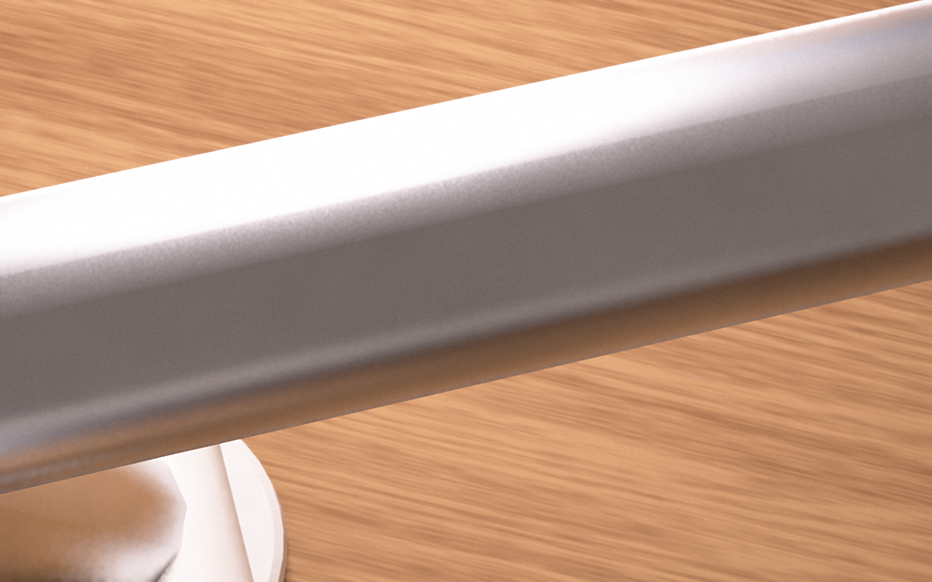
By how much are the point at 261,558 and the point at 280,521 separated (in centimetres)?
2.0

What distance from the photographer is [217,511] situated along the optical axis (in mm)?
1047

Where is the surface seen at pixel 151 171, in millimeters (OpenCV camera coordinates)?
(-84, -32, 655)

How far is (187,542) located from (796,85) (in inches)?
17.81

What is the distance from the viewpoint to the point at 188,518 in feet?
3.387

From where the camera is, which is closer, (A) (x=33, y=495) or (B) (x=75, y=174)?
(A) (x=33, y=495)

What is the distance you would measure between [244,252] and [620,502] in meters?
0.563

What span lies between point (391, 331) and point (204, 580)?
0.413m

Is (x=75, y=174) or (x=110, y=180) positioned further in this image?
(x=75, y=174)

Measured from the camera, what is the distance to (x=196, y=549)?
1.030 m

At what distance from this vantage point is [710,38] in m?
1.215

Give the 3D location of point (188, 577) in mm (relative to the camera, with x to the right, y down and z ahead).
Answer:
(-116, 120, 1023)

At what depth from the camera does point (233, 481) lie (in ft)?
3.725

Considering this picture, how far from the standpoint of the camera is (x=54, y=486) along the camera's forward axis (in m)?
0.857

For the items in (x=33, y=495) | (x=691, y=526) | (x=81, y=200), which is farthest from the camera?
(x=691, y=526)

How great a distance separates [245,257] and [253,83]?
587 mm

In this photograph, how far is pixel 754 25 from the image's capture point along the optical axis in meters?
1.217

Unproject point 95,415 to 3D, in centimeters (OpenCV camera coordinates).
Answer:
(-9.6, 3.2, 63.4)

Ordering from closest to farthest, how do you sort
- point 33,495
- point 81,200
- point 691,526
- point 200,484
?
1. point 81,200
2. point 33,495
3. point 200,484
4. point 691,526

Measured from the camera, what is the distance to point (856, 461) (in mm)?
1173

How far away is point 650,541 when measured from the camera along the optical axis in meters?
1.165

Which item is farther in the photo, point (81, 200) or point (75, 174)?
point (75, 174)

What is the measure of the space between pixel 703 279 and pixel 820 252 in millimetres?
33
